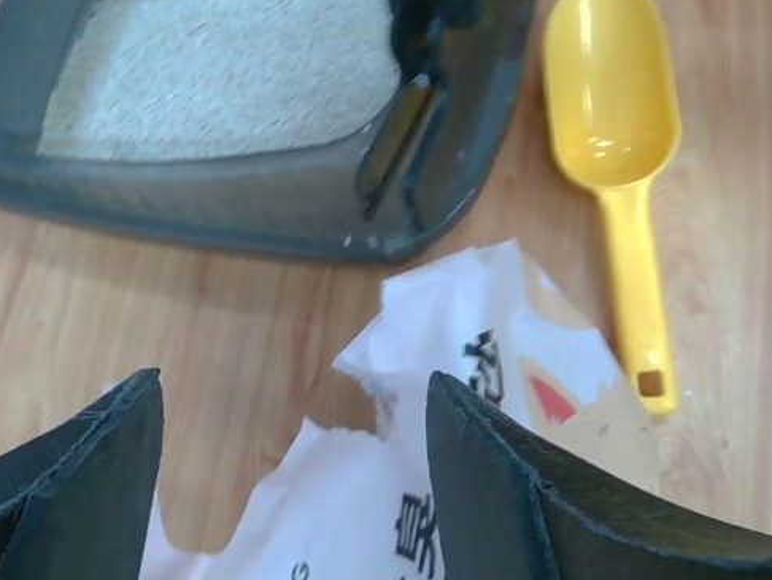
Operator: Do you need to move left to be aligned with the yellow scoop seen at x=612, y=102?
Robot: No
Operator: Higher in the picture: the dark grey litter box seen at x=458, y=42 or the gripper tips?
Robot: The dark grey litter box seen at x=458, y=42
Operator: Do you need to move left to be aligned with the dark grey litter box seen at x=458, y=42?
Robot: No
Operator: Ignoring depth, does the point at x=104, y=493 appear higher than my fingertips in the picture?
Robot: No
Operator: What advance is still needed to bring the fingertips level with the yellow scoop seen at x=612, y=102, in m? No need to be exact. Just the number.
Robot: 0.23
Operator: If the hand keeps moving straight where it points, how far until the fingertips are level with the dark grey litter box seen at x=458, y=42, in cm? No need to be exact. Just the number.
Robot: 9
